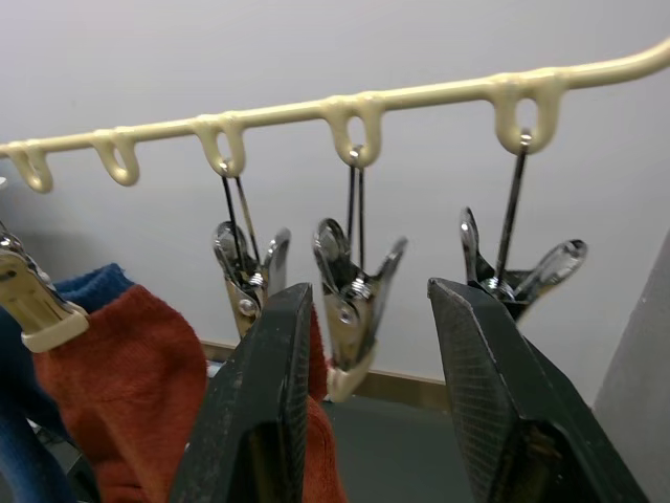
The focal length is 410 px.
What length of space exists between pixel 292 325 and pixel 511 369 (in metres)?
0.039

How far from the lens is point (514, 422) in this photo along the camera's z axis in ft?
0.200

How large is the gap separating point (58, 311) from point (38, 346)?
1.5cm

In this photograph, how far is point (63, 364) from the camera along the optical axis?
0.160 metres

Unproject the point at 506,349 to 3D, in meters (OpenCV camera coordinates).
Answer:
(0.029, 0.017, 0.070)

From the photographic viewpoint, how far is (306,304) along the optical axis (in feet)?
0.289

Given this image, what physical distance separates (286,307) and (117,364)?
0.388ft

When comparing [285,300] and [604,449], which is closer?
[604,449]

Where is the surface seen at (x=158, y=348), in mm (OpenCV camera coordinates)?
(-75, 42, 172)

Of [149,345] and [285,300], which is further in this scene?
[149,345]

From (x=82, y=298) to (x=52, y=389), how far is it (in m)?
0.038

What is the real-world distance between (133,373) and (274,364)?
12.6 centimetres

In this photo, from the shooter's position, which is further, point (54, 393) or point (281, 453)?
point (54, 393)

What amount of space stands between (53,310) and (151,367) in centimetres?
4.3

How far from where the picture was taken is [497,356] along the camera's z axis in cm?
6.9

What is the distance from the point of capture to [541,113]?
171 millimetres

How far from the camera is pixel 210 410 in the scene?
63 millimetres

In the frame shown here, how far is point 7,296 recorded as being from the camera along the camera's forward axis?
0.149 meters

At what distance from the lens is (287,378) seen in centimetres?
6.7

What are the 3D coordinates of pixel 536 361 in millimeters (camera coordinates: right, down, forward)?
(34, 19, 68)

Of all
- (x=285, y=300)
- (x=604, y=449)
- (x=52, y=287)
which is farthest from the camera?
(x=52, y=287)

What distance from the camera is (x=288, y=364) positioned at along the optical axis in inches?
2.74

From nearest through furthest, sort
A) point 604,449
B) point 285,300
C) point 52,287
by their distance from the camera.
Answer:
point 604,449 → point 285,300 → point 52,287
